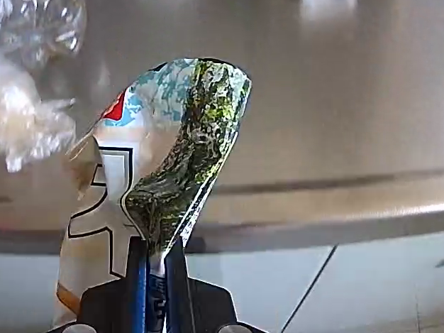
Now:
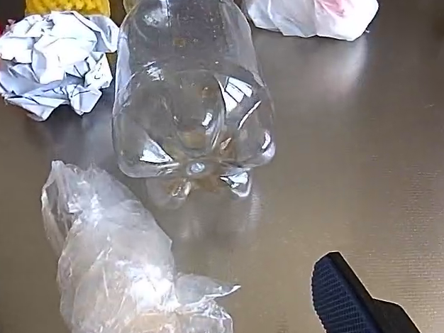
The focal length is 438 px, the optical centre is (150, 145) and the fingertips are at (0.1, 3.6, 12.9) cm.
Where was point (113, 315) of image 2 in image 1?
out of view
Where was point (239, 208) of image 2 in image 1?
[93, 71]
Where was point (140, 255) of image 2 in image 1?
[12, 85]
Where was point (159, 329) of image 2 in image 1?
[24, 125]
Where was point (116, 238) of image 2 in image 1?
out of view
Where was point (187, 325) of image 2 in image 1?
[44, 125]
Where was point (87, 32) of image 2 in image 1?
out of view
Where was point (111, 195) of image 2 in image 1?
[0, 61]
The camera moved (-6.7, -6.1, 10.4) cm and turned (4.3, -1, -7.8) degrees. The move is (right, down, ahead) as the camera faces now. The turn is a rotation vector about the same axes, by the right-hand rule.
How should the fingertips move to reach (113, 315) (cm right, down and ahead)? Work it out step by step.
In image 1: out of view, so can't triangulate
Estimated depth ≈ 13.4 cm
Right of the camera ≈ -1.2 cm
Down from the camera ≈ 5.5 cm
Offset = (right, down, depth) − fingertips = (-1.2, 5.5, 13.4) − (0.1, 3.6, 12.9) = (-1.3, 1.9, 0.5) cm
Between the fingers? no
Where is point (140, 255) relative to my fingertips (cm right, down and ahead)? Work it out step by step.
In image 1: (12, 85)
Lens distortion: small
Corrected for the turn = (12, 85) rotated by (-4.3, 1, 7.8) degrees = (29, 101)
Shift in y = 101 − 255 = -154 px
Pixels from centre = 101 − 145 = -44 px
Depth = (focal length × move down − pixels from centre × move ahead) / shift = (438 × (-6.1) − (-44) × 10.4) / (-154) = (-2671.8 − (-457.6)) / (-154) = -2214.2 / (-154) = 14.4 cm
Right of the camera = (x − centre x) × depth / focal length = (140 − 150) × 14.4 / 438 = -0.3 cm
Down from the camera = (y − centre y) × depth / focal length = (255 − 145) × 14.4 / 438 = 3.6 cm
Offset = (right, down, depth) − fingertips = (-0.3, 3.6, 14.4) − (0.1, 3.6, 12.9) = (-0.4, 0.0, 1.5) cm
Between the fingers? maybe
